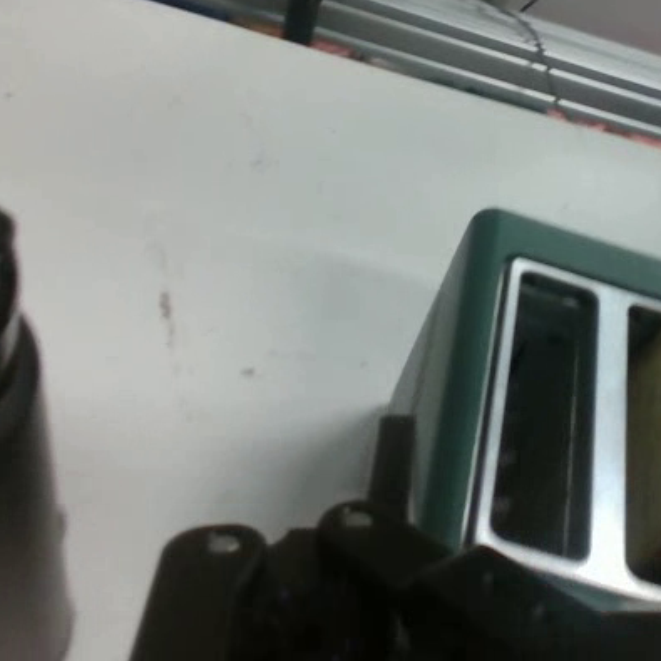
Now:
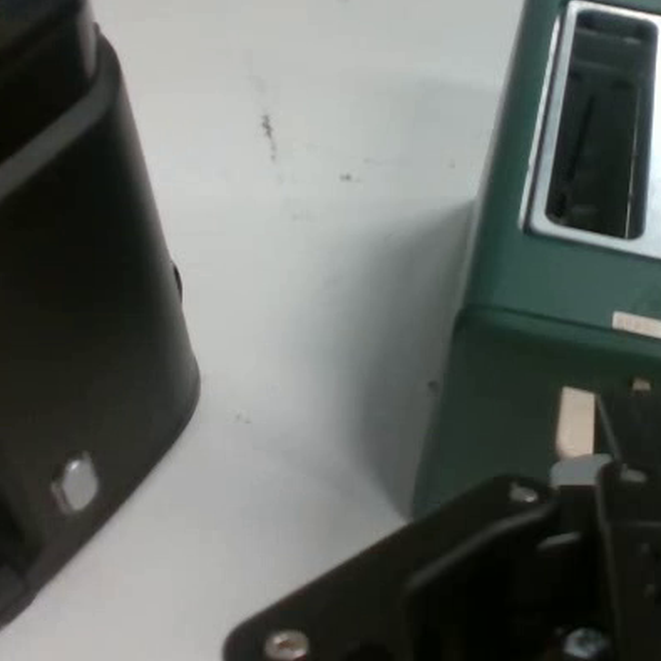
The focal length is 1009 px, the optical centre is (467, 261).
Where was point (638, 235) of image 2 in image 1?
[583, 555]
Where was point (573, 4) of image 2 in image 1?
[517, 262]
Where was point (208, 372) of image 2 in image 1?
[78, 613]
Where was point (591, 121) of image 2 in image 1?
[519, 365]
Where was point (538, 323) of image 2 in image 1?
out of view
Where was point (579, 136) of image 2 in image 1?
hidden
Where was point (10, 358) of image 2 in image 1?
out of view
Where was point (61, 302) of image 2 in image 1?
out of view
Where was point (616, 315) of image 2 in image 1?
out of view
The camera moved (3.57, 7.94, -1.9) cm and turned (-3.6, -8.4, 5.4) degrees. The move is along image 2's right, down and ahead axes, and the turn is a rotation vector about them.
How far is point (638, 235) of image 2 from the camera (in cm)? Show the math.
In image 1: (583, 555)
Lens distortion: small
Without the rotation = (583, 555) rotated by (3.6, 8.4, -5.4) degrees = (758, 476)
Shift in y = 476 - 235 = 241 px
Pixels from centre = 476 - 261 = 215 px
Depth = (focal length × move down - pixels from centre × move ahead) / shift = (1009 × 7.94 - 215 × (-1.9)) / 241 = (8011.46 - (-408.5)) / 241 = 8419.96 / 241 = 34.9 cm
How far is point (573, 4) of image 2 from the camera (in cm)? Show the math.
In image 1: (517, 262)
Lens distortion: small
Without the rotation = (517, 262) rotated by (3.6, 8.4, -5.4) degrees = (664, 186)
Shift in y = 186 - 4 = 182 px
Pixels from centre = 186 - 261 = -75 px
Depth = (focal length × move down - pixels from centre × move ahead) / shift = (1009 × 7.94 - (-75) × (-1.9)) / 182 = (8011.46 - 142.5) / 182 = 7868.96 / 182 = 43.2 cm
